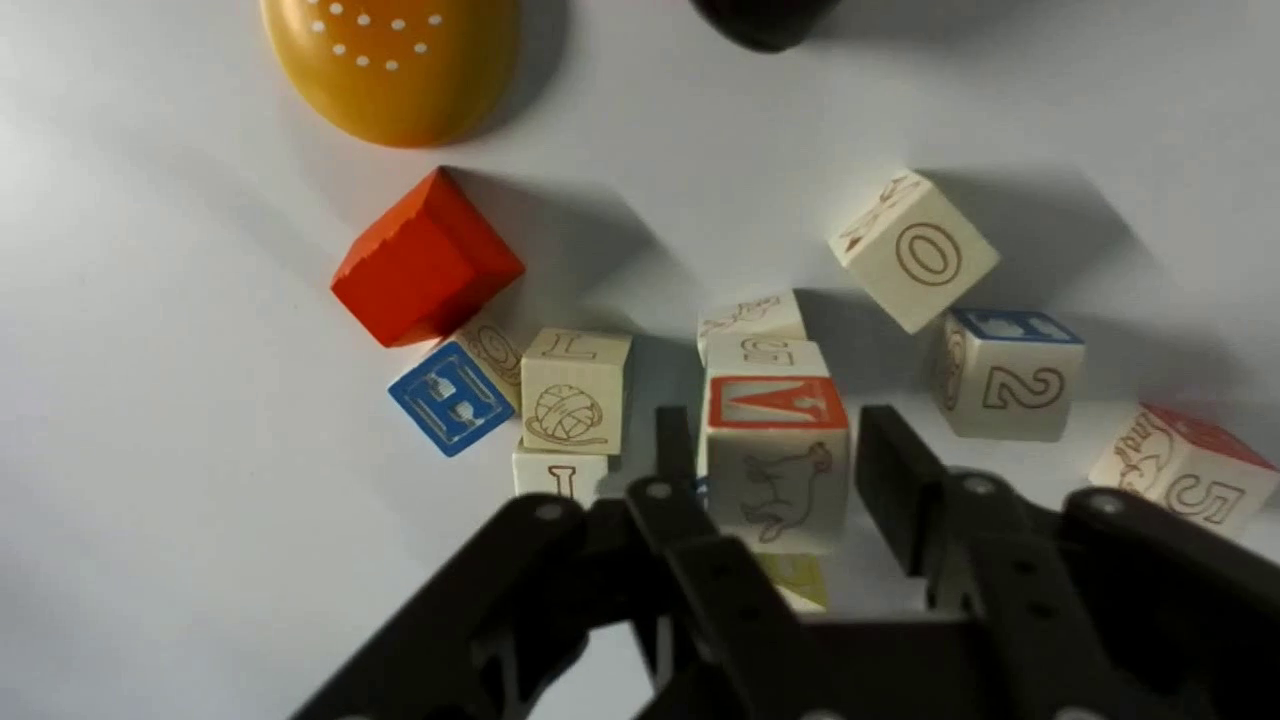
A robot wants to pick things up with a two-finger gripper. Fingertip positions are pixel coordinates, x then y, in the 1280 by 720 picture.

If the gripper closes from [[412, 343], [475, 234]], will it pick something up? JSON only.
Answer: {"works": false, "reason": "too_narrow"}

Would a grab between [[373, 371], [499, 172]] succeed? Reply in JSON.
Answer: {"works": true}

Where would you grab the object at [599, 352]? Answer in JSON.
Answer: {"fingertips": [[376, 372], [529, 213]]}

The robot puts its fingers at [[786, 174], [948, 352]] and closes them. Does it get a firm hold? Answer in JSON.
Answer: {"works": false, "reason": "blocked"}

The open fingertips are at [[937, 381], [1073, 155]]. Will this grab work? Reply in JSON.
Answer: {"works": false, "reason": "slips"}

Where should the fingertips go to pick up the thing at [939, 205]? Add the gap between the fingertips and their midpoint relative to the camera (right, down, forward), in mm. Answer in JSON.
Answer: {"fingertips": [[807, 266], [997, 222]], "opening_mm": 55, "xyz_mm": [75, -36, 216]}

